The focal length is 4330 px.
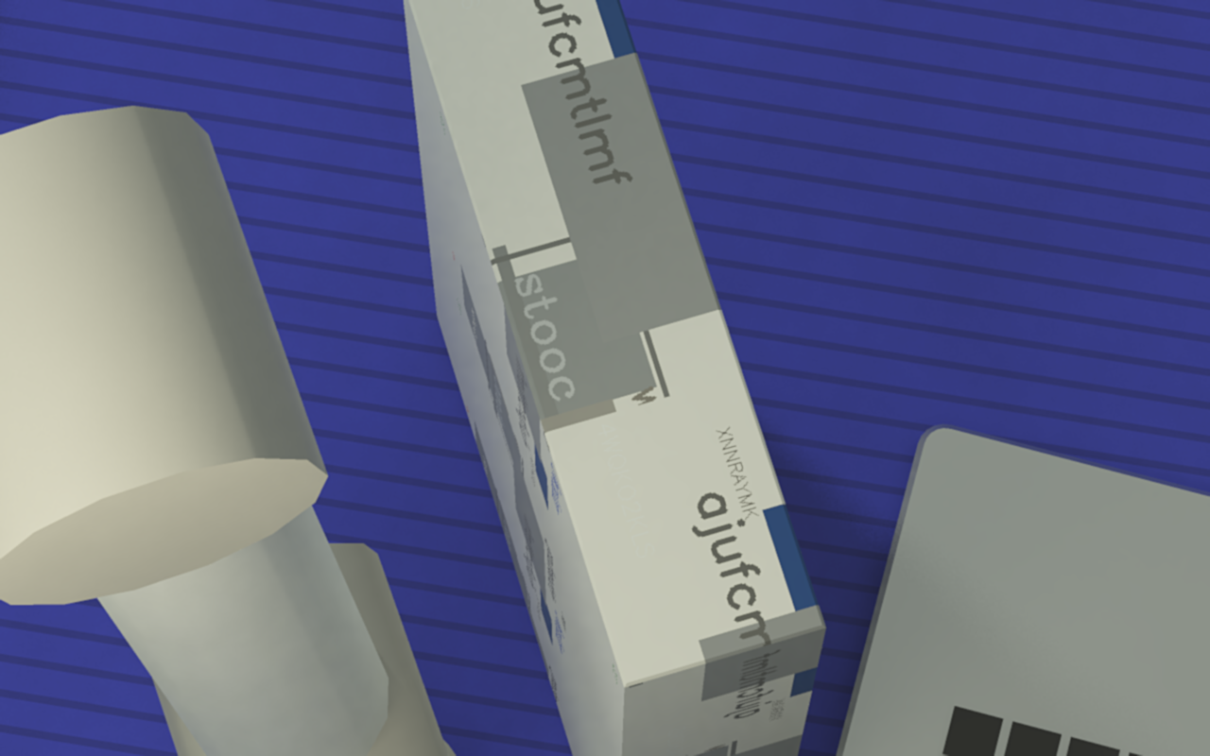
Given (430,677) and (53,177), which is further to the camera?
(430,677)

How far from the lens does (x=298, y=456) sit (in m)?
0.822

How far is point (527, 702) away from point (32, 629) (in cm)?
16.1

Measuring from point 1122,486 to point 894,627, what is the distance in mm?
88

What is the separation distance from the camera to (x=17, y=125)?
1443mm

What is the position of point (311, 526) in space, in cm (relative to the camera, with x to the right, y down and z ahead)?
(-6.7, 3.4, 98.1)

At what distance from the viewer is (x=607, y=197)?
3.688 feet

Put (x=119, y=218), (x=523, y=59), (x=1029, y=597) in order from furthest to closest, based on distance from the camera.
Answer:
(x=1029, y=597) > (x=523, y=59) > (x=119, y=218)

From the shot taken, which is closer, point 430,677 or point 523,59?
point 523,59

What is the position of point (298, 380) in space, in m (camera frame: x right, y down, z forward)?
(-0.100, 0.001, 1.417)

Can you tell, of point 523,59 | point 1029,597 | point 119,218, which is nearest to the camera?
point 119,218

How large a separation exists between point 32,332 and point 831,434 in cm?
62.8

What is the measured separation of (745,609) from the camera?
1.092 metres

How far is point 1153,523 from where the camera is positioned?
139.2 centimetres

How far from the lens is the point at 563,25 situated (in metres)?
1.138

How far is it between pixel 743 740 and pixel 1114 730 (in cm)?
21.6

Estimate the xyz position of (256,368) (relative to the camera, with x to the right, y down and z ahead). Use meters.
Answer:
(-0.066, -0.002, 0.825)

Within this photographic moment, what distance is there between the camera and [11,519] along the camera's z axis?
0.811 metres

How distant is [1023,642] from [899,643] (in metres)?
0.040

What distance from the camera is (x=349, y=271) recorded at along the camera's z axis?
1.428m

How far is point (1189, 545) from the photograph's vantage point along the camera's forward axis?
4.559 ft

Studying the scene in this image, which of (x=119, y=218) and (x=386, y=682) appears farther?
(x=386, y=682)

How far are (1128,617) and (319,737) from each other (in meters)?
0.374
